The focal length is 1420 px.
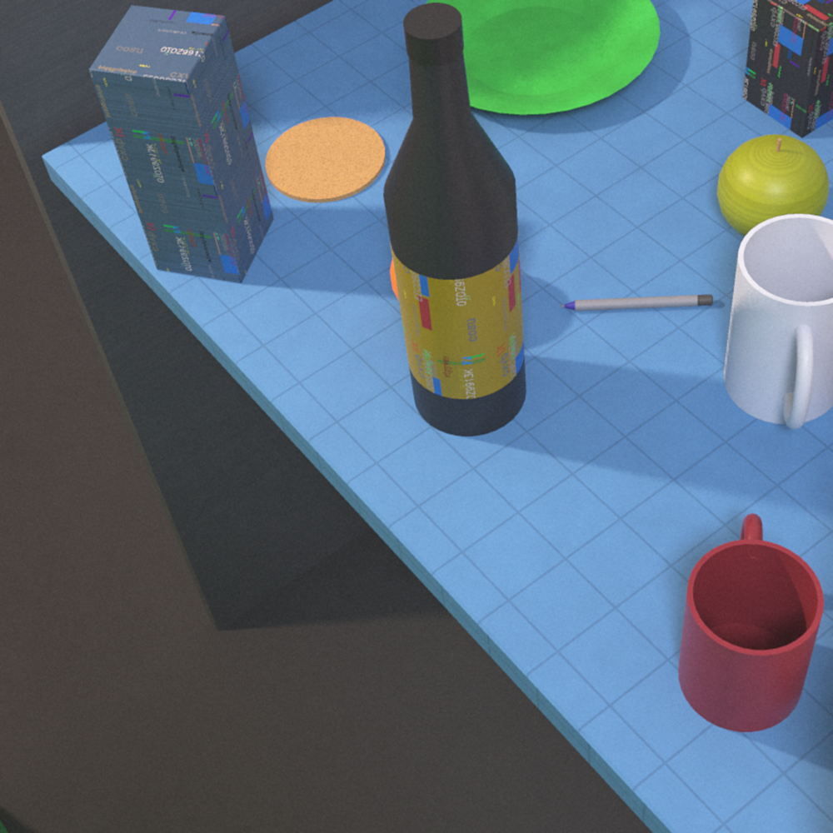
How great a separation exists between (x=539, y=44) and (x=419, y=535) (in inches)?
18.99

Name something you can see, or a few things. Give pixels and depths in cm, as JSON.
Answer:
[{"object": "pen", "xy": [640, 302], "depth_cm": 98.1}]

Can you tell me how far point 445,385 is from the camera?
0.894 meters

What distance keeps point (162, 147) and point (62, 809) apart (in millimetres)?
981

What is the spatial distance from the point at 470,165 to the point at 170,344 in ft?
2.272

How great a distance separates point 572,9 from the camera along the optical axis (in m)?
1.191

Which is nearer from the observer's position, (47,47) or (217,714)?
(47,47)

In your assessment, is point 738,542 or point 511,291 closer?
point 738,542

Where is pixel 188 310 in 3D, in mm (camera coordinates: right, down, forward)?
(-165, -77, 1027)

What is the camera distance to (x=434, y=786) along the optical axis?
1.626 metres

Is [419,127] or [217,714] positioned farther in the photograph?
[217,714]

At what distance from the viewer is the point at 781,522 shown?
87.0 cm

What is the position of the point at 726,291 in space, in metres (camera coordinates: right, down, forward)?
(0.216, -0.087, 0.989)

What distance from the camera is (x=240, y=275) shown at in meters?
1.031

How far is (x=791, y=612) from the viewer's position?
0.787 metres

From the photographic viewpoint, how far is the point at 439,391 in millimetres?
902

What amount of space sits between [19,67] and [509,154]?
387 mm

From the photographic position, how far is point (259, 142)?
1.132 meters
